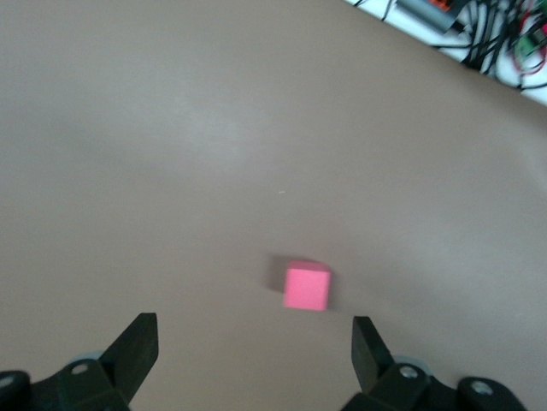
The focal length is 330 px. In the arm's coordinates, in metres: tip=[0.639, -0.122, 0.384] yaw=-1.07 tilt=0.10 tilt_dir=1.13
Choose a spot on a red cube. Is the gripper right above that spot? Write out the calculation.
Red cube: pixel (306, 287)
Spot straight below the gripper: (283, 244)
Gap right in the picture ≈ 0.035 m
Gap up in the picture ≈ -0.058 m
Picture right, in the arm's axes = (cos(yaw), sin(yaw)) = (cos(-1.07), sin(-1.07)) = (0.480, -0.877)
Picture up, in the arm's axes = (-sin(yaw), cos(yaw)) = (0.877, 0.480)
Move = gap right × picture right + gap up × picture up = 0.035 × (0.480, -0.877) + (-0.058) × (0.877, 0.480) = (-0.034, -0.059) m
Goal = tip + move = (0.639, -0.122) + (-0.034, -0.059) = (0.605, -0.181) m
Distance to move = √((-0.034)² + (-0.059)²) = 0.068 m
Lined up (within 0.02 m)? 0.068 ≥ 0.02, so no
